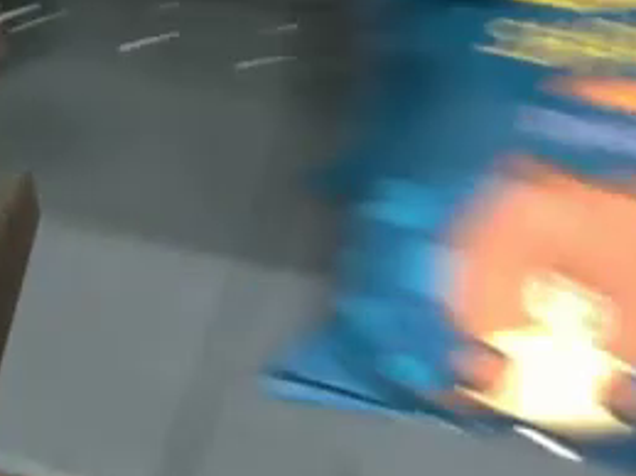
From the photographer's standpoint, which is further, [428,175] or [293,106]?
[293,106]

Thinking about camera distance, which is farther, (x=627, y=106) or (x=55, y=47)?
(x=55, y=47)

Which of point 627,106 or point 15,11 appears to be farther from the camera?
point 15,11

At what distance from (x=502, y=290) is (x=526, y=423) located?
0.210 feet

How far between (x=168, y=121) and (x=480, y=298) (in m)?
0.24

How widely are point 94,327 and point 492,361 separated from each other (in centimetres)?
17.4

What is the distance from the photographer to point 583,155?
0.974 feet

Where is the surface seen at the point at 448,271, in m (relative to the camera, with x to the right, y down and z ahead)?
(0.050, 0.013, 0.311)

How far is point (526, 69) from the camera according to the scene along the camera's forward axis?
29.7 centimetres

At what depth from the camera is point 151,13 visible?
49.8 cm

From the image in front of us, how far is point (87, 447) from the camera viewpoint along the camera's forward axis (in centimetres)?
31.5

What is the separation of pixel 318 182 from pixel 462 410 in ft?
0.54

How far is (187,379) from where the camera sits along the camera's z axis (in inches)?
13.55

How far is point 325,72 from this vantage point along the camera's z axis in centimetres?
50.9

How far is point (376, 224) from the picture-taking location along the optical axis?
0.33 meters

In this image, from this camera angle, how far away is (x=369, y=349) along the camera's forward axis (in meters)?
0.34

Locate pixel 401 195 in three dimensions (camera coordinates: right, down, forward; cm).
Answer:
(3.3, -1.7, 31.9)
